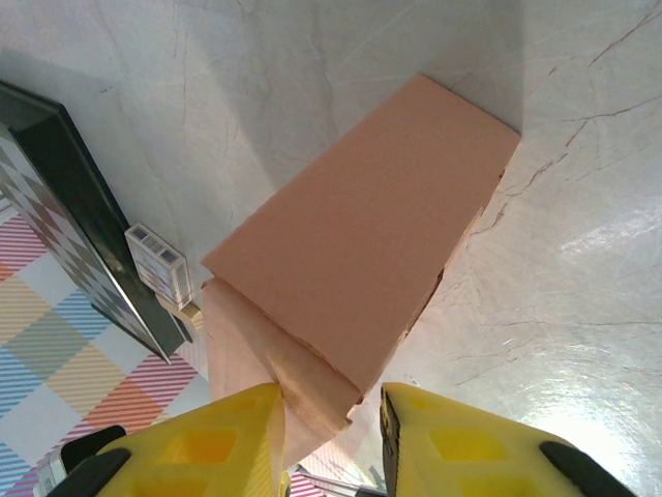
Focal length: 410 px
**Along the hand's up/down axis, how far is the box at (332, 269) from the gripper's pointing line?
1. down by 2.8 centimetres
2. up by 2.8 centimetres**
2. up by 2.8 centimetres

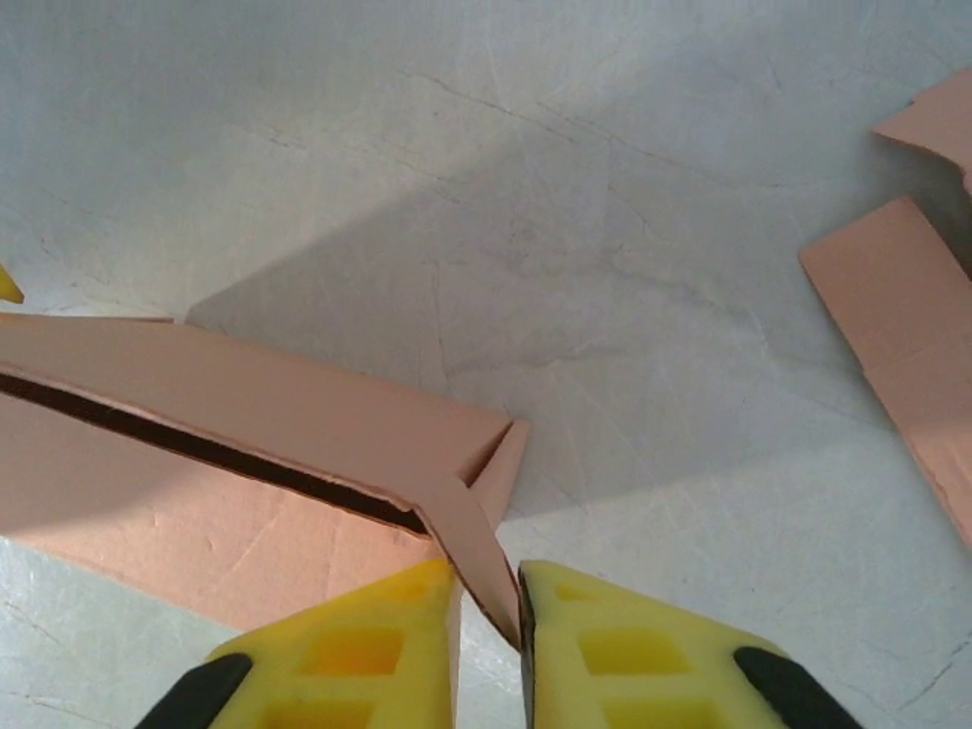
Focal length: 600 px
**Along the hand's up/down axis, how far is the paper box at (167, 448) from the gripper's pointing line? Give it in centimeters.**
up by 1.0 centimetres

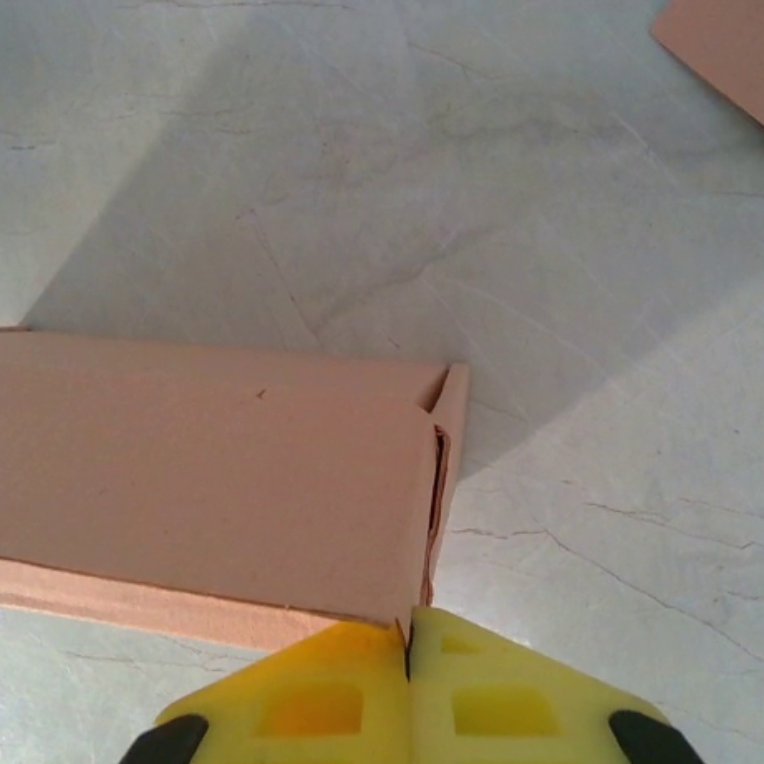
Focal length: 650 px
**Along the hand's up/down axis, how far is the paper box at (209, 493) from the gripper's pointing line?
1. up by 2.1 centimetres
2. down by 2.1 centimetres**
1. up by 2.1 centimetres

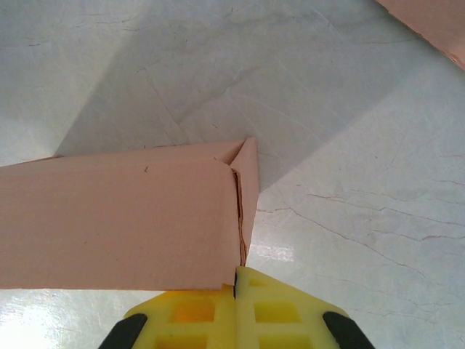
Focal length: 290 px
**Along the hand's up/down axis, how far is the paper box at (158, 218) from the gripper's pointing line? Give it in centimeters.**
up by 1.9 centimetres

